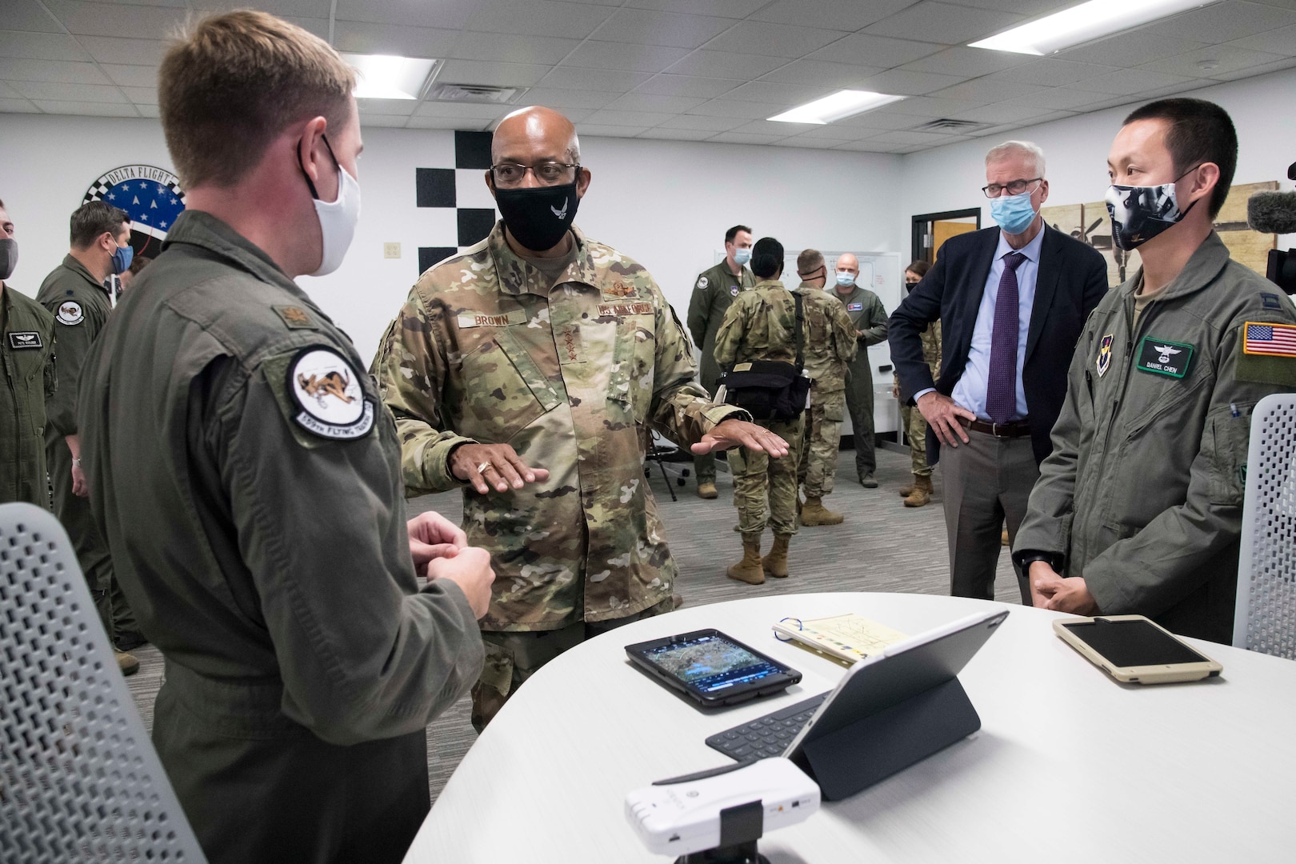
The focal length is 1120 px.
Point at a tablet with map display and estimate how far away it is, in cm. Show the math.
Location: (712, 667)
Endpoints: (626, 652), (798, 680)
Size in the image = √((798 − 626)² + (680 − 652)²) = 174 px
Real size ≈ 22.4 cm
Distance = focal length × real size ÷ size in the image = 1120 × 22.4 ÷ 174 = 144.2 cm
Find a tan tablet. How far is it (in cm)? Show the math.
Location: (1135, 650)
Endpoints: (1054, 626), (1218, 673)
Size in the image = √((1218 − 1054)² + (673 − 626)²) = 171 px
Real size ≈ 22.3 cm
Distance = focal length × real size ÷ size in the image = 1120 × 22.3 ÷ 171 = 146.1 cm
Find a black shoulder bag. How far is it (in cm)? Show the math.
Location: (770, 382)
Endpoints: (746, 411), (804, 315)
Size in the image = √((804 − 746)² + (411 − 315)²) = 112 px
Real size ≈ 42.5 cm
Distance = focal length × real size ÷ size in the image = 1120 × 42.5 ÷ 112 = 425.0 cm
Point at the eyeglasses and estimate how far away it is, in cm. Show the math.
Location: (538, 170)
Endpoints: (491, 174), (579, 169)
Size in the image = √((579 − 491)² + (174 − 169)²) = 88 px
Real size ≈ 15.1 cm
Distance = focal length × real size ÷ size in the image = 1120 × 15.1 ÷ 88 = 192.2 cm
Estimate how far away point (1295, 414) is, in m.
1.61
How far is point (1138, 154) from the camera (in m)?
1.92
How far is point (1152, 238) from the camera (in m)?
1.92
